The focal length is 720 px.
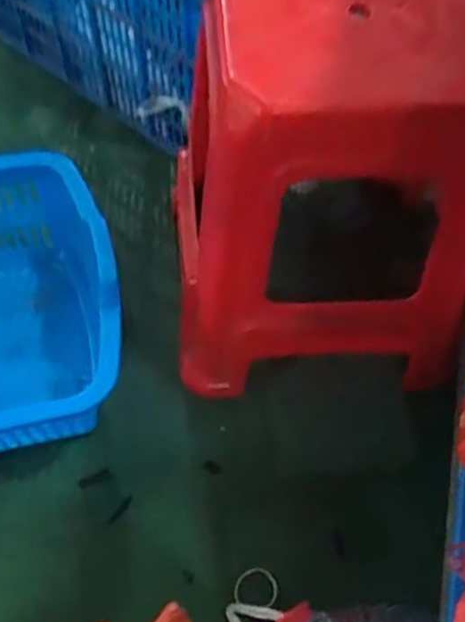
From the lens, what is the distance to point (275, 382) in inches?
41.62

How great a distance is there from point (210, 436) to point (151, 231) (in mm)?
397

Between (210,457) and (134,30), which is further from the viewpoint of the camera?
(134,30)

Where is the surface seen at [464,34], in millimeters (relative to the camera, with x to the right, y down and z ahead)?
(246, -291, 776)

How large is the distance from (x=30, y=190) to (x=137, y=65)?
340 millimetres

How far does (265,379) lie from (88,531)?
1.086 ft

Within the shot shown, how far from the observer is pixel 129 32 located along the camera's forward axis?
4.033 feet

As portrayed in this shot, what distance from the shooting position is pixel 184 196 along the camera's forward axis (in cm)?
106.2

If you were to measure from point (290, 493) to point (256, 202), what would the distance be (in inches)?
15.95

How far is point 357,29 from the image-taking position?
2.566ft

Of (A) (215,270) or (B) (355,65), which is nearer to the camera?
(B) (355,65)

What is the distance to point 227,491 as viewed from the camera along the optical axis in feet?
3.187

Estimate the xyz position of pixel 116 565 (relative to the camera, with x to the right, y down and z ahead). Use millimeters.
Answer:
(-153, 332, 919)

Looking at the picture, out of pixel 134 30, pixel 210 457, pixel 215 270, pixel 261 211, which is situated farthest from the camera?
pixel 134 30

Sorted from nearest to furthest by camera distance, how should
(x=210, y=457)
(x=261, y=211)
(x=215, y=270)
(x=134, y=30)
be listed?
(x=261, y=211), (x=215, y=270), (x=210, y=457), (x=134, y=30)

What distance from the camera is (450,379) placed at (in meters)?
1.027

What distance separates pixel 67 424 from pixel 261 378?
0.940 ft

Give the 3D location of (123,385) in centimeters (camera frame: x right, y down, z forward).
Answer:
(-16.1, 11.1, 105.8)

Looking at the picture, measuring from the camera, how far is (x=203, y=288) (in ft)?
3.108

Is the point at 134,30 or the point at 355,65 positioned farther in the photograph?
the point at 134,30

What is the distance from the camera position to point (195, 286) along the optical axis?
37.68 inches

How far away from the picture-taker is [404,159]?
2.468 ft

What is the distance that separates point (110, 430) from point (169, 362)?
0.135 meters
